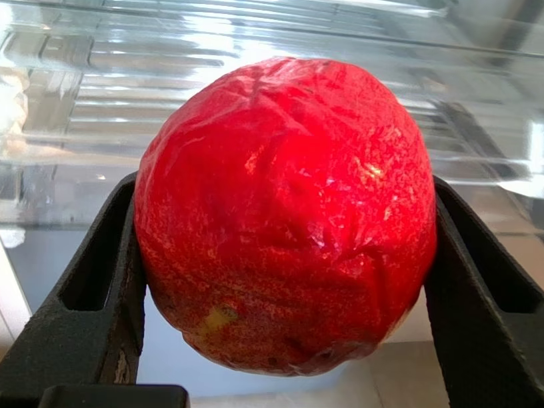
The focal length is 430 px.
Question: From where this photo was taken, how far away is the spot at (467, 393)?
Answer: Close to 86 millimeters.

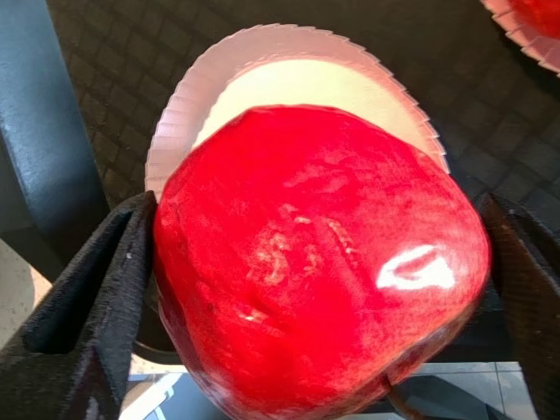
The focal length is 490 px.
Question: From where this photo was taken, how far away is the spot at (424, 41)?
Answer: Close to 136 millimeters.

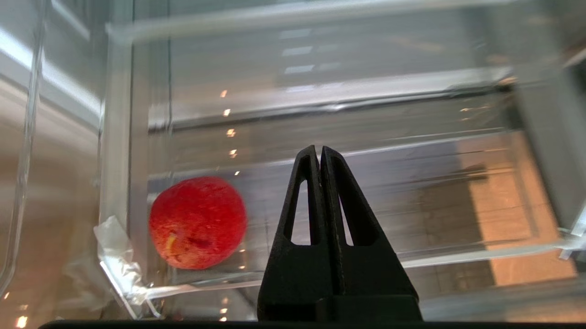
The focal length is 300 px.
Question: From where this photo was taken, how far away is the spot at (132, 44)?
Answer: Close to 343 millimeters.

